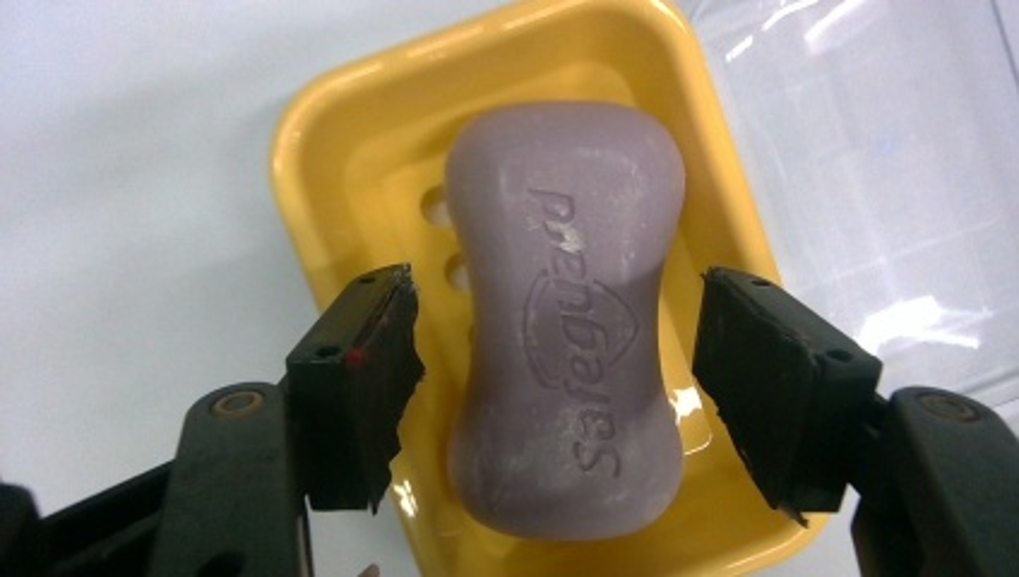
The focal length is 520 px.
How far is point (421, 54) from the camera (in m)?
0.104
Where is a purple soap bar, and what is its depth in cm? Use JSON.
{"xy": [563, 169], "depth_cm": 9.4}
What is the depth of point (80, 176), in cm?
14.1
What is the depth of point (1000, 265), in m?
0.145
